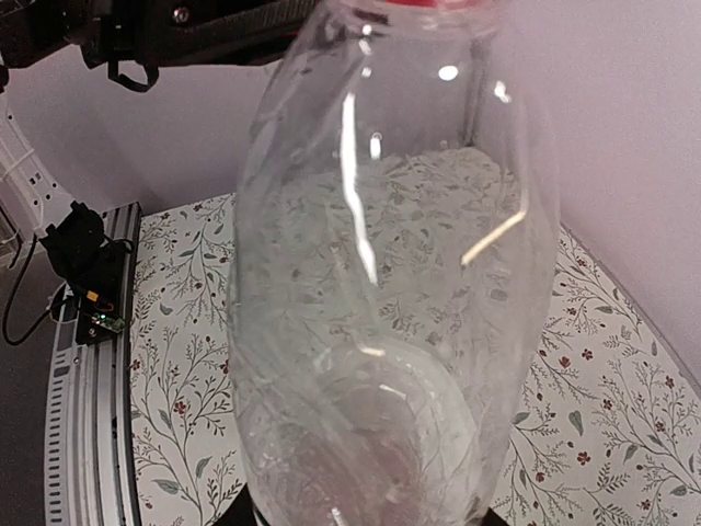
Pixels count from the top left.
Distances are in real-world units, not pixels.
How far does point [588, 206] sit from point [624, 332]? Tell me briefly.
About 22.4 centimeters.
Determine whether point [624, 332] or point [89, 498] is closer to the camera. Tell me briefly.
It looks like point [89, 498] is nearer.
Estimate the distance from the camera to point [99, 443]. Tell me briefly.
Maybe 33.2 centimeters.
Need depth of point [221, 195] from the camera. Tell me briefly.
Depth: 71.2 centimeters.
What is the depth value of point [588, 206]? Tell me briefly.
Somewhere near 54.1 centimeters.
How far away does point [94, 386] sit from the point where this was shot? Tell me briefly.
Approximately 38.2 centimeters.
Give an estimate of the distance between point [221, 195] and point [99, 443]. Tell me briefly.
I'd say 51.4 centimeters.
